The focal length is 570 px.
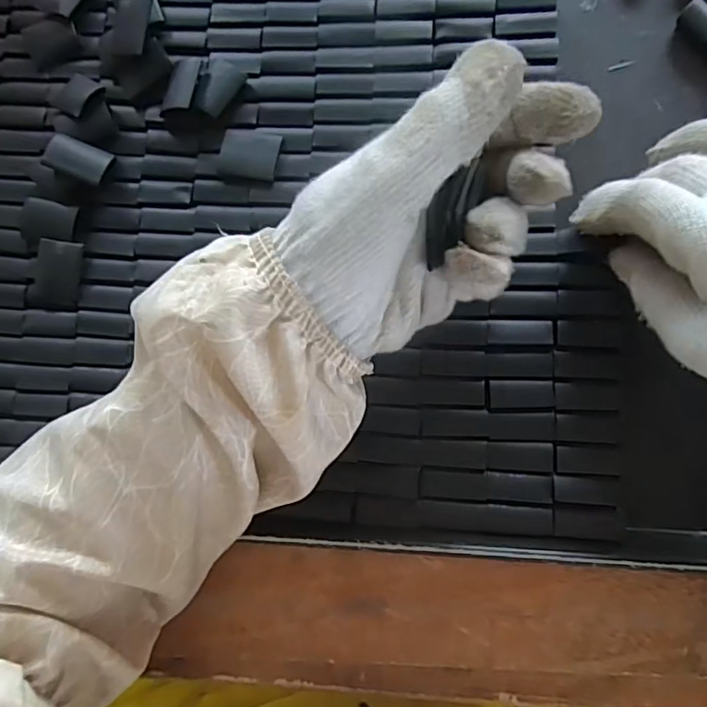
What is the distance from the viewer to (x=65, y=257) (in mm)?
307

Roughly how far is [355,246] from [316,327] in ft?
0.11

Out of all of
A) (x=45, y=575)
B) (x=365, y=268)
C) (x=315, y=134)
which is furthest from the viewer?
(x=315, y=134)

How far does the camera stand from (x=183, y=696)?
0.42 metres

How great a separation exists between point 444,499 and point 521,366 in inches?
2.96

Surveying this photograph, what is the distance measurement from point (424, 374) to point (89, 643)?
190 millimetres

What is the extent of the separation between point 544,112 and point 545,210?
75 mm

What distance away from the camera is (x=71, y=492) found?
225 millimetres

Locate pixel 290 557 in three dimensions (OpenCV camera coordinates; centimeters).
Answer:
(-3.3, 10.6, 29.4)

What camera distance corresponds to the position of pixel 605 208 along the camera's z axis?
0.25 m

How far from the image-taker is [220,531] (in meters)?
0.27

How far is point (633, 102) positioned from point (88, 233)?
304mm

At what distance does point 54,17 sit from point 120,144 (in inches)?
3.51

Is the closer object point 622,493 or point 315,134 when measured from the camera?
point 622,493

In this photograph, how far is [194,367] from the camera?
0.21m

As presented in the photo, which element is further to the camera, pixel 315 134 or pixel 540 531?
pixel 315 134

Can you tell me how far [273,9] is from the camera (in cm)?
32.1

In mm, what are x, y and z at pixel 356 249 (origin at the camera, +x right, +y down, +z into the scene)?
(1, -36, 198)

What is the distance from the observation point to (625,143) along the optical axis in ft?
0.97

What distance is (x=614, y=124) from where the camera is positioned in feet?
0.99

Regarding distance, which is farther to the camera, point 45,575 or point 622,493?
point 622,493

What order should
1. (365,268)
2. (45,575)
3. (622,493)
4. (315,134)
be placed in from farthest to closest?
(315,134) > (622,493) > (45,575) > (365,268)

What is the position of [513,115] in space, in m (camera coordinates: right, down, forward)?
(0.064, -0.094, 0.226)
